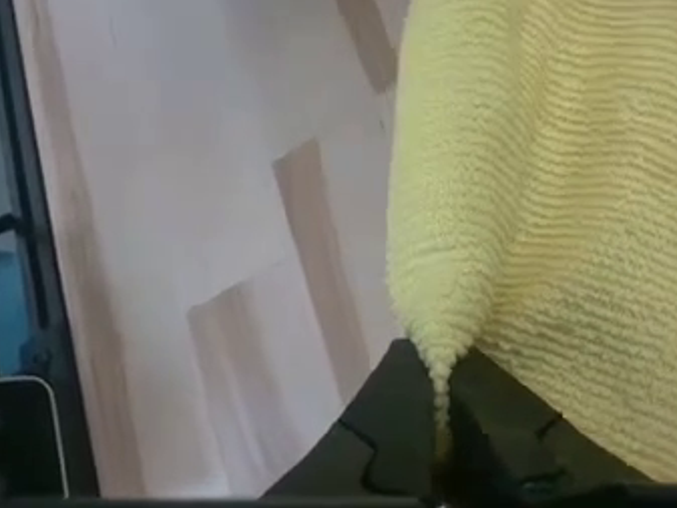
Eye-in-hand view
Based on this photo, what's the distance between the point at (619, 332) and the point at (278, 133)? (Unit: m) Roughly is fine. Looks like 0.10 metres.
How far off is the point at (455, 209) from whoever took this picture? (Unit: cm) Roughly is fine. It's roughly 11 centimetres from the lens.
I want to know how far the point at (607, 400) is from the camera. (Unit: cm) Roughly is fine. Roughly 11 centimetres from the viewpoint.
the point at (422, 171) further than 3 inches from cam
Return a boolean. True
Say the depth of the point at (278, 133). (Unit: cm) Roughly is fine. It's roughly 18 centimetres from the lens.
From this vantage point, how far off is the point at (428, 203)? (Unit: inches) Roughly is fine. Looks like 4 inches.
